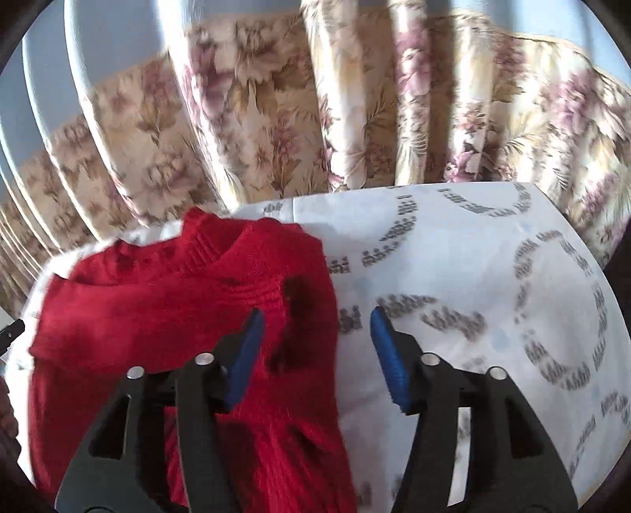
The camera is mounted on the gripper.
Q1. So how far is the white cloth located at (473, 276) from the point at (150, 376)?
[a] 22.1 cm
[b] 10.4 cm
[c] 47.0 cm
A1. a

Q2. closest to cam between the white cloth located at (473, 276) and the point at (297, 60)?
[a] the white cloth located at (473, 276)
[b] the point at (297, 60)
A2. a

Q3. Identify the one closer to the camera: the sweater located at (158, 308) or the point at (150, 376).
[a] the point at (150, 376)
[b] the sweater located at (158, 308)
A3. a

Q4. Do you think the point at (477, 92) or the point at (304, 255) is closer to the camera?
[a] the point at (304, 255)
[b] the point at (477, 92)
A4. a

